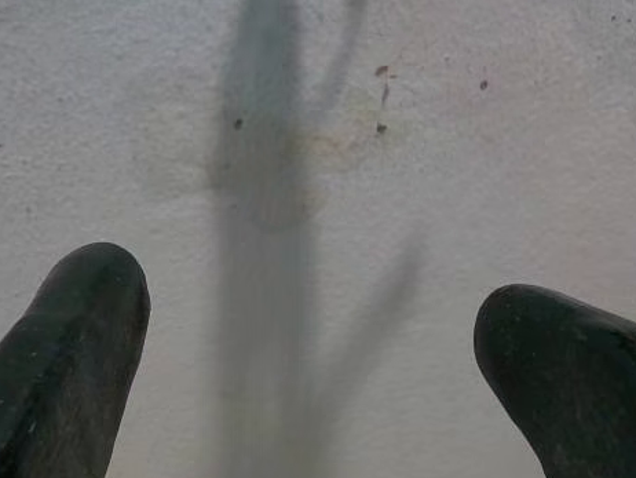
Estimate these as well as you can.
Estimate how far the spot at x=80, y=10 lies from the spot at x=269, y=175 in the physical scene. Answer in a sentence.
Measured point to point, the spot at x=269, y=175 and the spot at x=80, y=10 are 9.7 cm apart.
Give me the depth of the spot at x=80, y=10. Answer in a sentence.
In this image, the depth of the spot at x=80, y=10 is roughly 19.6 cm.
Can you tell if the spot at x=373, y=437 is closer to the camera than the spot at x=37, y=47?
no
So how far away from us is the spot at x=373, y=29 in this picture? Answer in a sentence.
The camera is separated from the spot at x=373, y=29 by 23.1 cm.
How much distance lies between the spot at x=397, y=104 and the spot at x=343, y=116, point to point? Answer in a sentence.
Taking depth into account, the spot at x=397, y=104 and the spot at x=343, y=116 are 2.5 cm apart.
How much distance separates the camera from the spot at x=397, y=104? Answer in a sentence.
The depth at the spot at x=397, y=104 is 24.9 cm.
